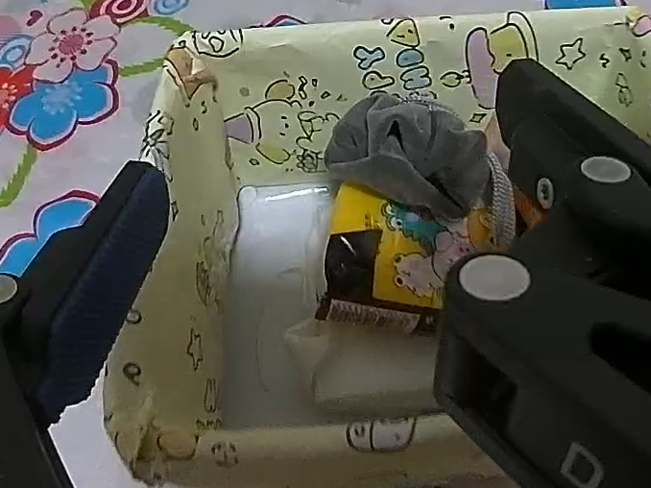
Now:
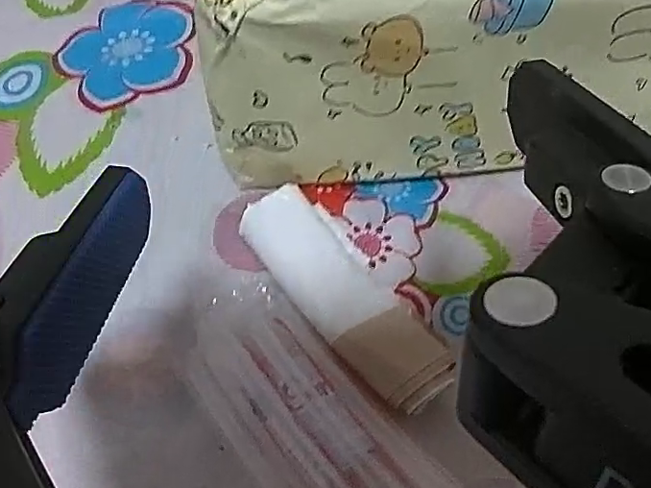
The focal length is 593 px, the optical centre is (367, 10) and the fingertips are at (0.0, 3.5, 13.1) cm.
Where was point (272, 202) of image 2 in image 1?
out of view
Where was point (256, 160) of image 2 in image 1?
[213, 474]
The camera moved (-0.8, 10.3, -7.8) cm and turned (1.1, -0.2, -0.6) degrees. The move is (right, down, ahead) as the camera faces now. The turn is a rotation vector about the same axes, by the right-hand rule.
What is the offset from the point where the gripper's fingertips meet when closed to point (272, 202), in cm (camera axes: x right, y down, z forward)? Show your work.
Same point in image 1: out of view, so can't triangulate
Estimated depth ≈ 20.6 cm
Right of the camera ≈ -3.5 cm
Down from the camera ≈ 7.0 cm
From the fingertips = (right, down, depth) - fingertips = (-3.5, 7.0, 20.6) - (0.0, 3.5, 13.1) = (-3.5, 3.5, 7.5) cm
Would closing now pinch that exact spot? no
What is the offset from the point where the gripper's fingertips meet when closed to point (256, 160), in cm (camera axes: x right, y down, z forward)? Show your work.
Same point in image 1: (213, 474)
Lens distortion: too large to triangulate
Estimated depth ≈ 21.7 cm
Right of the camera ≈ -4.2 cm
Down from the camera ≈ 5.7 cm
From the fingertips = (right, down, depth) - fingertips = (-4.2, 5.7, 21.7) - (0.0, 3.5, 13.1) = (-4.2, 2.2, 8.6) cm
Would closing now pinch that exact spot? no
